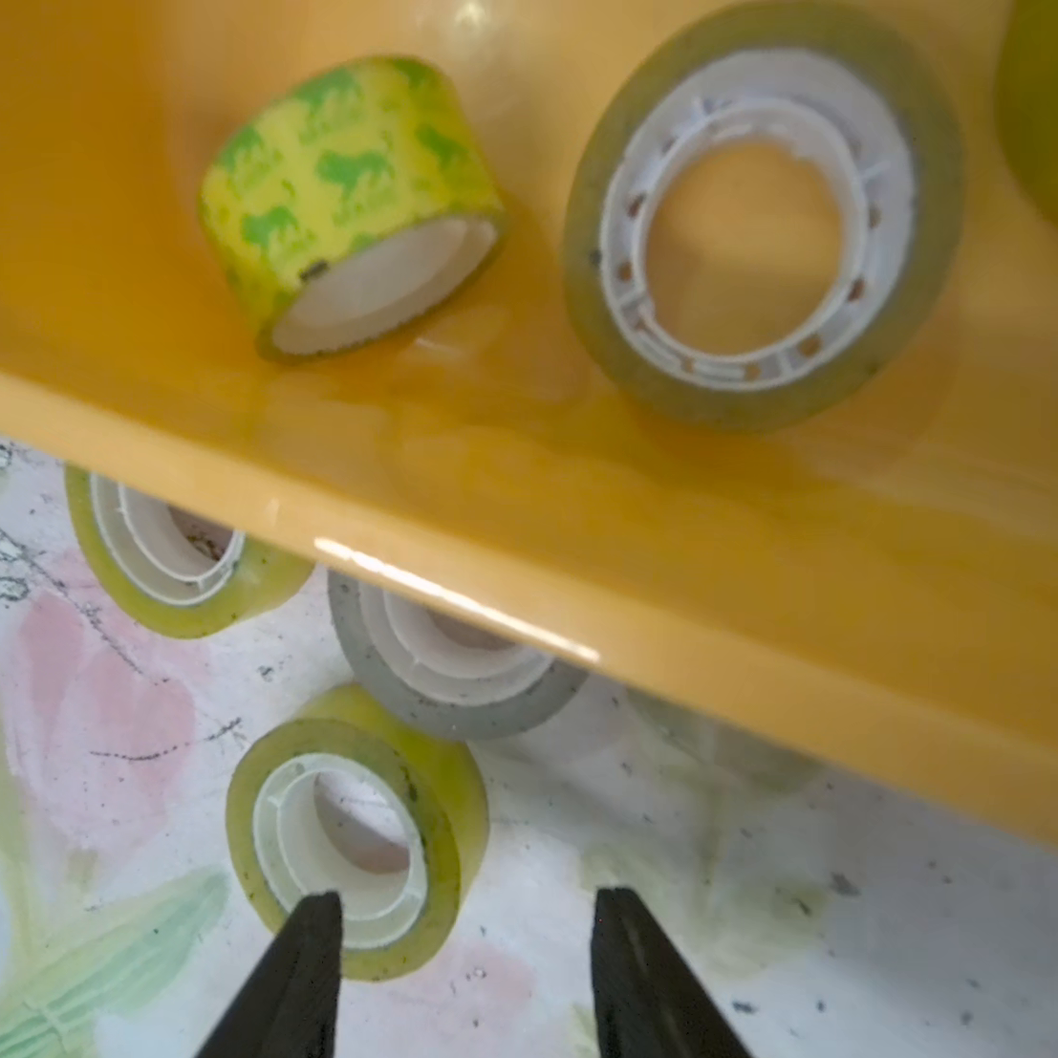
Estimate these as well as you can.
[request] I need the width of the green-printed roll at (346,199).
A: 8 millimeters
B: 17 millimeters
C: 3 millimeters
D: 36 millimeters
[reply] D
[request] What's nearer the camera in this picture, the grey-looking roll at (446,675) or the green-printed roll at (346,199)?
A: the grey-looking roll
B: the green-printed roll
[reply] B
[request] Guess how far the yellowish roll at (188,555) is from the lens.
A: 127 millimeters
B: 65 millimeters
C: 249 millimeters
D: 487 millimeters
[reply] A
